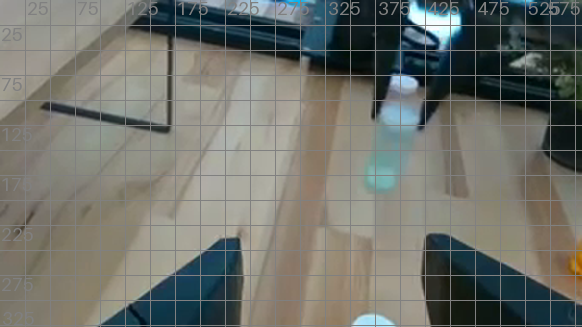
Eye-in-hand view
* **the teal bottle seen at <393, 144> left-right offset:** 7.2cm right
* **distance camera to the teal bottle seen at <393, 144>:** 41.0cm
